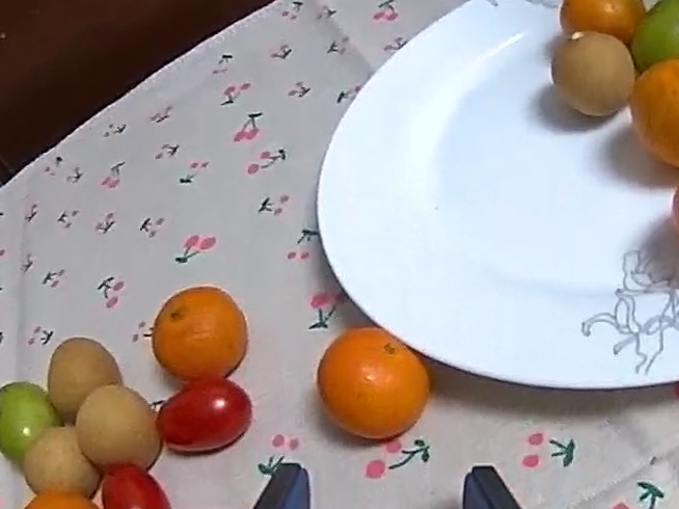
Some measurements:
Query: Would the red cherry tomato @ (x=208, y=417) be cut away before the middle if you cropped the photo bit by bit from its right side?
Result: No
Query: To protect a centred gripper from the red cherry tomato @ (x=208, y=417), on which side should a bumper pad go, right or left?
Result: Left
